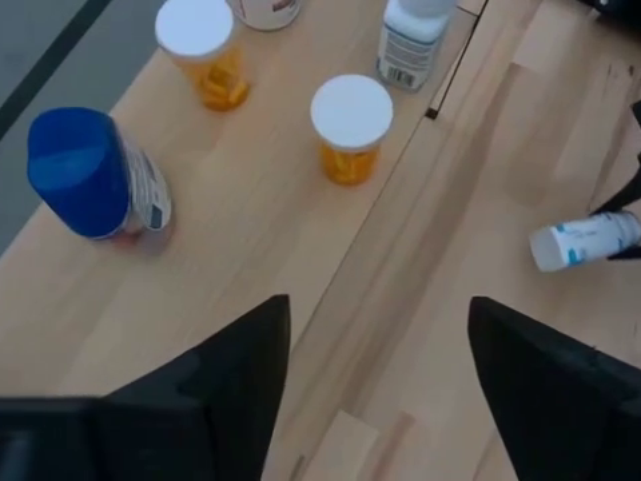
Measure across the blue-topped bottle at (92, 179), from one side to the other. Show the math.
True size ≈ 5.4 cm
Edge pixels: (56, 214), (132, 143)
Size in the image = √((132 − 56)² + (214 − 143)²) = 104 px
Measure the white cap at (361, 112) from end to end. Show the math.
True size ≈ 4.4 cm
Edge pixels: (311, 112), (393, 112)
Size in the image = 393 − 311 = 82 px
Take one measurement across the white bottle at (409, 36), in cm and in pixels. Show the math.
True size ≈ 3.6 cm
Edge pixels: (383, 27), (438, 47)
Size in the image = √((438 − 383)² + (47 − 27)²) = 59 px
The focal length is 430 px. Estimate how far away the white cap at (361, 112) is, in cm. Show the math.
Depth = focal length × true size ÷ size in the image = 430 × 4.4 ÷ 82 = 23.1 cm
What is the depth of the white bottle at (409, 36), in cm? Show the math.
Depth = focal length × true size ÷ size in the image = 430 × 3.6 ÷ 59 = 26.2 cm
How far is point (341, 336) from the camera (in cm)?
41.5
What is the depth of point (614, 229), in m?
0.379
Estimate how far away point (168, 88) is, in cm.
30.7
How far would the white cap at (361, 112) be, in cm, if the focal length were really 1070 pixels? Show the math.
Depth = focal length × true size ÷ size in the image = 1070 × 4.4 ÷ 82 = 57.4 cm
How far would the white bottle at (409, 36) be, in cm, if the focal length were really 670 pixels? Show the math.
Depth = focal length × true size ÷ size in the image = 670 × 3.6 ÷ 59 = 40.9 cm
